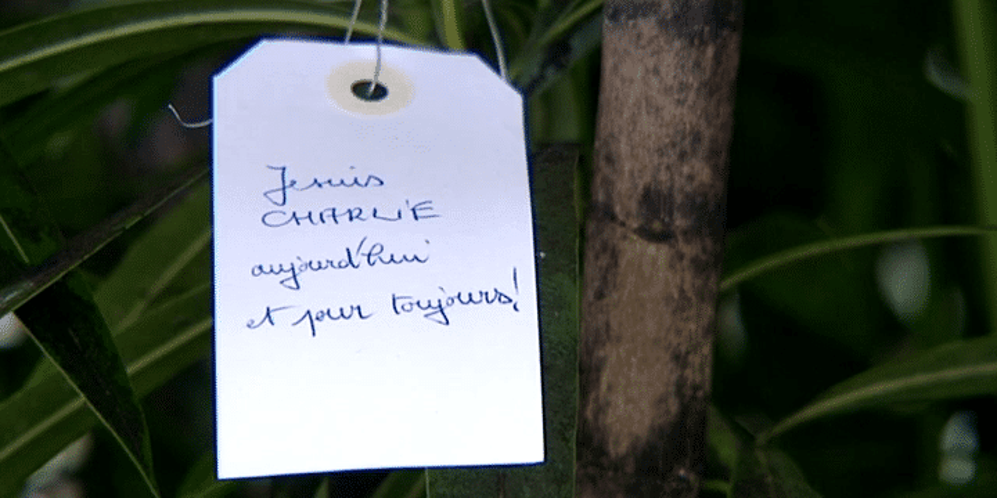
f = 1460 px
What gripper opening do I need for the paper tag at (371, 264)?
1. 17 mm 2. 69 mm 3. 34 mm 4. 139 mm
2.

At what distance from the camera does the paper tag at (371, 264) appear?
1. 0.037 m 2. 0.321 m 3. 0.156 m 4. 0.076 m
2.

